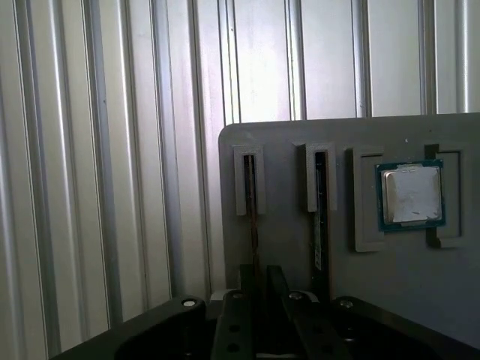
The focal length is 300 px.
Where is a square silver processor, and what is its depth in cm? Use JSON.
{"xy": [410, 187], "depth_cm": 16.0}
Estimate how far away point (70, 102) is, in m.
0.179
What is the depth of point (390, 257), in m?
0.174
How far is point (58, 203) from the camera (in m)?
0.181
